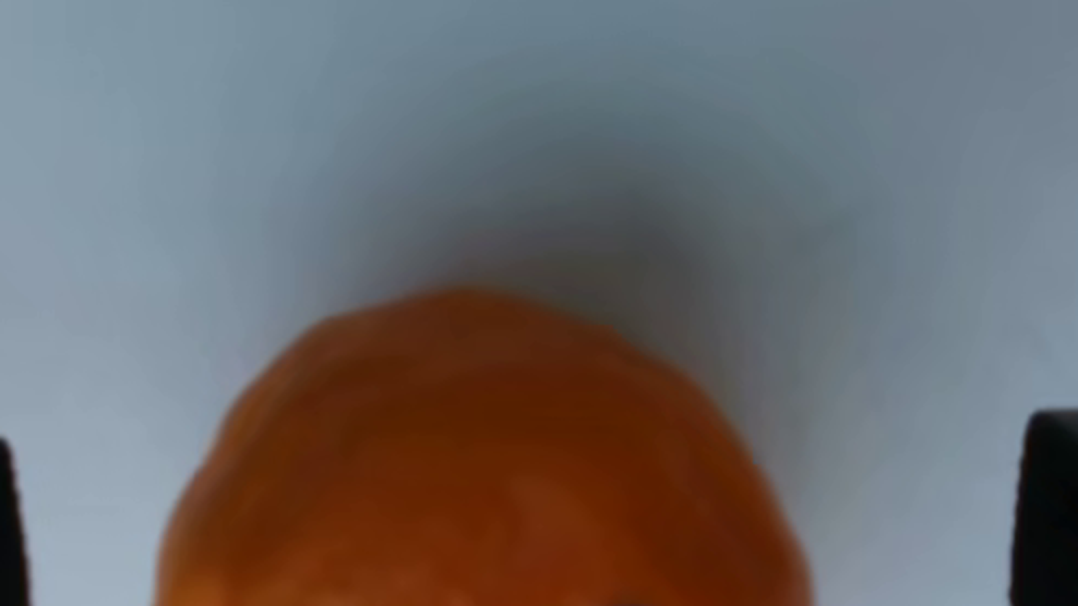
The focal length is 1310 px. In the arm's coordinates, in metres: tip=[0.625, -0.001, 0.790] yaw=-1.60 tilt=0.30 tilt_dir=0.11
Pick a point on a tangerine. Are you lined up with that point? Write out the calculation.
Tangerine: pixel (483, 498)
Going straight down, the gripper lands at: (521, 464)
Offset right in the picture ≈ -0.004 m
Offset up in the picture ≈ -0.003 m
Picture right, in the arm's axes = (cos(yaw), sin(yaw)) = (cos(-1.60), sin(-1.60)) = (-0.029, -1.000)
Picture up, in the arm's axes = (-sin(yaw), cos(yaw)) = (1.000, -0.029)
Move = offset right × picture right + offset up × picture up = -0.004 × (-0.029, -1.000) + (-0.003) × (1.000, -0.029) = (-0.003, 0.004) m
Target = tip + move = (0.625, -0.001) + (-0.003, 0.004) = (0.622, 0.003) m
Distance to move = √((-0.003)² + 0.004²) = 0.005 m
Lined up (within 0.02 m)? 0.005 < 0.02, so yes
